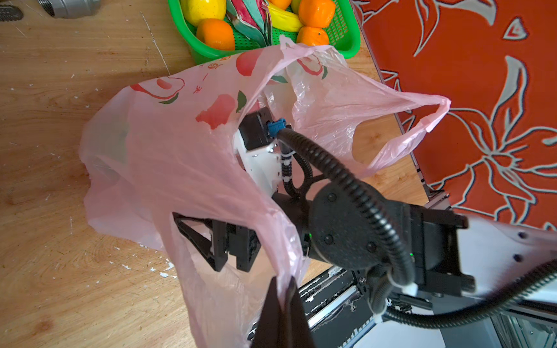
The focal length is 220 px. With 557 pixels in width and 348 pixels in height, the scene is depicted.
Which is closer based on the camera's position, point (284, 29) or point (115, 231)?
point (115, 231)

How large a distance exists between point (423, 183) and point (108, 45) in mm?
794

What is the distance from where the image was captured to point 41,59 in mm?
300

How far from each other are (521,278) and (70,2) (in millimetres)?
538

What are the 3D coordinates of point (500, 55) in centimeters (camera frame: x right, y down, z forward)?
(49.1, -24.5, 46.4)

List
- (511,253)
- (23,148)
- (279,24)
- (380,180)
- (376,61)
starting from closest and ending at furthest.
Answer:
(511,253) < (23,148) < (279,24) < (380,180) < (376,61)

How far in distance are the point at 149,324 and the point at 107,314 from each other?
0.05 metres

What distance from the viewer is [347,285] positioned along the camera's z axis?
0.44 m

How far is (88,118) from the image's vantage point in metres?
0.31

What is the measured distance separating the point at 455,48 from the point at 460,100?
4.79 inches

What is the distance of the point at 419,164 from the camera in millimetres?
675

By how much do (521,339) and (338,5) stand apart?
1.01 m

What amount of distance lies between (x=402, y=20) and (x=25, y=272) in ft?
2.97

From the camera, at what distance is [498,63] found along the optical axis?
470mm

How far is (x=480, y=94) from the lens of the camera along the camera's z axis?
50.9cm

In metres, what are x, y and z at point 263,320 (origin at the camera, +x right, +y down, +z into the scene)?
(-0.005, 0.044, 0.071)

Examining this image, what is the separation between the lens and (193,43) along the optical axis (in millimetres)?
301

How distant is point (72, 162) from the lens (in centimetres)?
29.4

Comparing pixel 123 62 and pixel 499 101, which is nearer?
pixel 123 62

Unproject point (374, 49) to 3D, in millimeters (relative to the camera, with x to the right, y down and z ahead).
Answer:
(315, -386, 697)

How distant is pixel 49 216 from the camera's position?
0.902 feet

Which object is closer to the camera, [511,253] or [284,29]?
[511,253]

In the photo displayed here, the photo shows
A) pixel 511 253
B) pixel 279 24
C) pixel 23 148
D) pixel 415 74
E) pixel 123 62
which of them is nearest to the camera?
pixel 511 253
